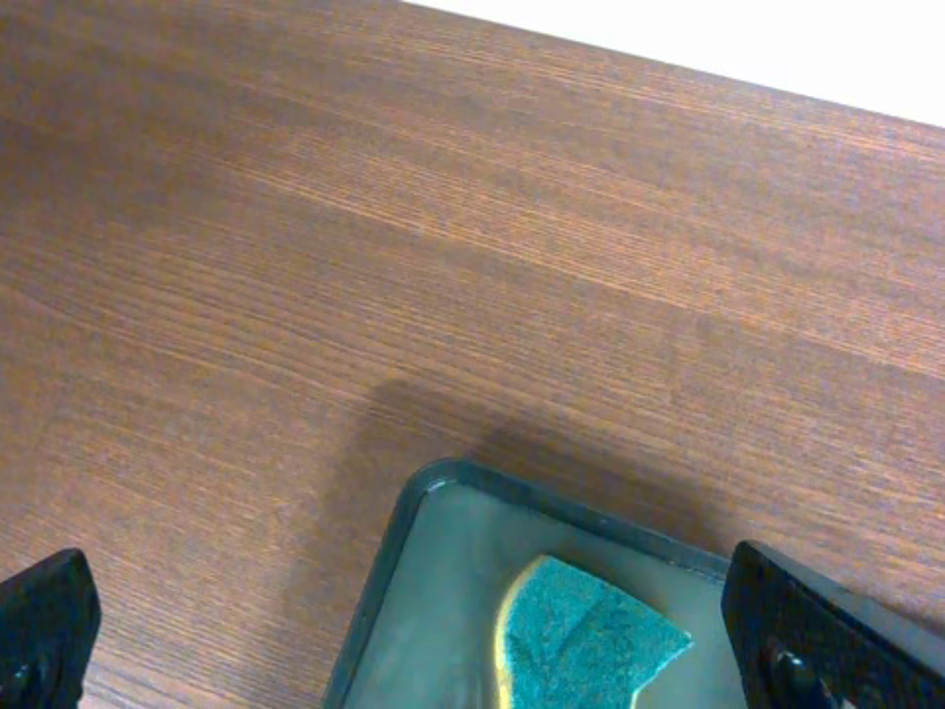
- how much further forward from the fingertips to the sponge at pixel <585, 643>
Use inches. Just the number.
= 4.5
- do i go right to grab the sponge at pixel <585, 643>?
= yes
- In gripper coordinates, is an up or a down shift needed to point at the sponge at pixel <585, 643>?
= down
